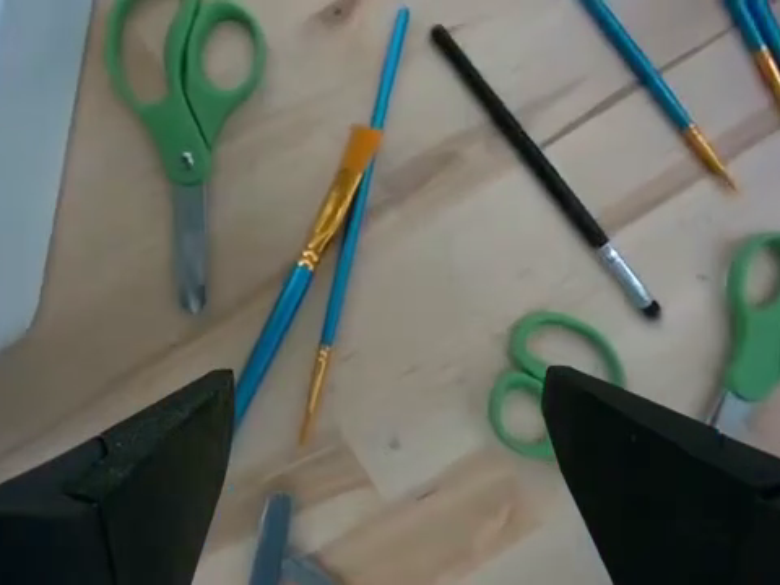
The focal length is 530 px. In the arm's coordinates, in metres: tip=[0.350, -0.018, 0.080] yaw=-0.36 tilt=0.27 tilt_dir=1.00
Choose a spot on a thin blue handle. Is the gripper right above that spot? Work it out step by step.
Thin blue handle: at (293, 293)
Going straight down, the gripper lands at: (355, 327)
Error right in the image ≈ -0.023 m
Error up in the image ≈ 0.014 m
Image right, in the arm's axes = (cos(yaw), sin(yaw)) = (cos(-0.36), sin(-0.36)) = (0.936, -0.352)
Image up, in the arm's axes = (-sin(yaw), cos(yaw)) = (0.352, 0.936)
Move = error right × image right + error up × image up = -0.023 × (0.936, -0.352) + 0.014 × (0.352, 0.936) = (-0.017, 0.021) m
New position = tip + move = (0.350, -0.018) + (-0.017, 0.021) = (0.333, 0.003) m
Distance to move = √((-0.017)² + 0.021²) = 0.027 m
Lined up (within 0.02 m)? 0.027 ≥ 0.02, so no
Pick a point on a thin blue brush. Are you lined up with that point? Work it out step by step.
Thin blue brush: at (346, 259)
Going straight down, the gripper lands at: (355, 327)
Error right in the image ≈ -0.004 m
Error up in the image ≈ 0.026 m
Image right, in the arm's axes = (cos(yaw), sin(yaw)) = (cos(-0.36), sin(-0.36)) = (0.936, -0.352)
Image up, in the arm's axes = (-sin(yaw), cos(yaw)) = (0.352, 0.936)
Move = error right × image right + error up × image up = -0.004 × (0.936, -0.352) + 0.026 × (0.352, 0.936) = (0.005, 0.026) m
New position = tip + move = (0.350, -0.018) + (0.005, 0.026) = (0.355, 0.008) m
Distance to move = √(0.005² + 0.026²) = 0.026 m
Lined up (within 0.02 m)? 0.026 ≥ 0.02, so no
